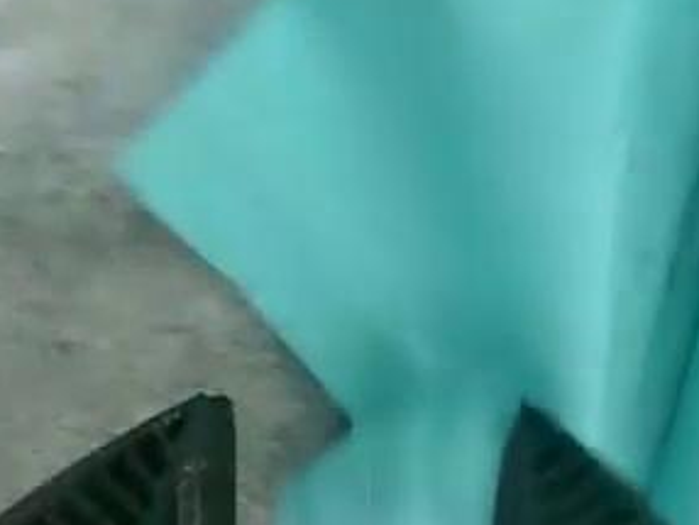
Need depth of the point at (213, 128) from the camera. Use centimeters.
15.2 centimeters.
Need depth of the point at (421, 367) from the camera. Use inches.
6.1 inches.
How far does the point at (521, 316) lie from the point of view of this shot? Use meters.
0.149 meters.
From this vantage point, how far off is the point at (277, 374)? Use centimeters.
17.2 centimeters.
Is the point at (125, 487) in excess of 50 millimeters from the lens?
Yes.
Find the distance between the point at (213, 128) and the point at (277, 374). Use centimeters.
4.2 centimeters.
